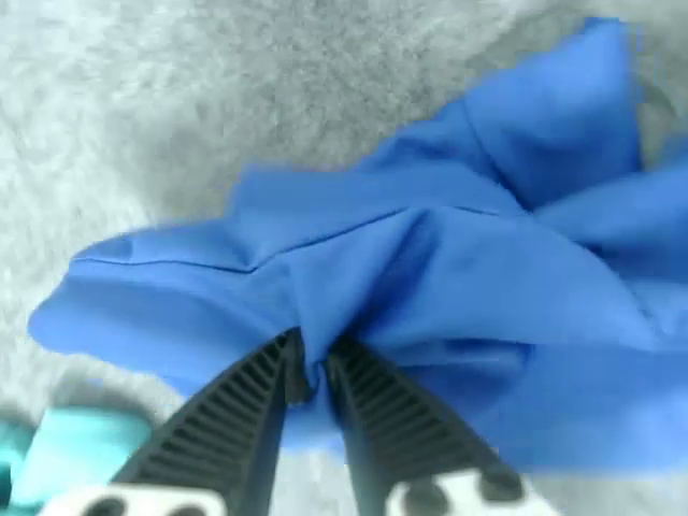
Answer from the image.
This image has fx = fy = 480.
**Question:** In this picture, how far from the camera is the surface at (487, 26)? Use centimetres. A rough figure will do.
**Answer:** About 18 cm.

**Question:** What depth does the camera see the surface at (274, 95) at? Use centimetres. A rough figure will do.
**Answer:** About 19 cm from the camera.

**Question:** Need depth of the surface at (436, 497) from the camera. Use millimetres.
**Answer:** Roughly 74 mm.

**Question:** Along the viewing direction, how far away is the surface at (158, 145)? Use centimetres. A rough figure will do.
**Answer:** 20 cm or so.

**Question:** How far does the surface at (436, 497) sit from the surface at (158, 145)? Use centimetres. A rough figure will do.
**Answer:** Approximately 17 cm.

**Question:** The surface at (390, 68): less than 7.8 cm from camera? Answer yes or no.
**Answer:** No

